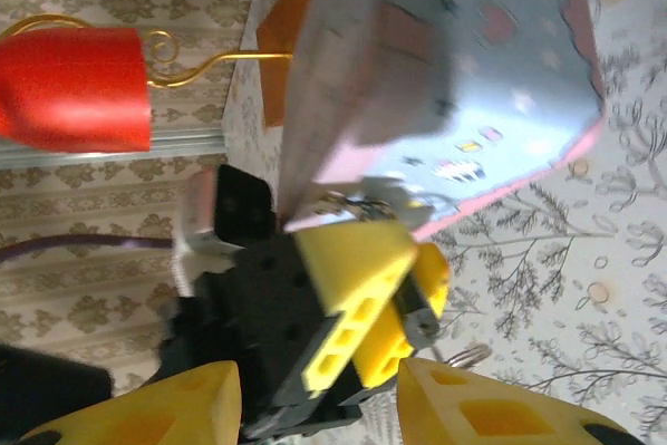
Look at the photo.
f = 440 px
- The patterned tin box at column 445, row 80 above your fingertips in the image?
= yes
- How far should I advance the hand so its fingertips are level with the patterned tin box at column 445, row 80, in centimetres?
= 5.5
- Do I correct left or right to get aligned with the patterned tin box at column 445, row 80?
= right
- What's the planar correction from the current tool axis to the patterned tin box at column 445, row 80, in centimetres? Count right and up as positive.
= 3.6, 5.4
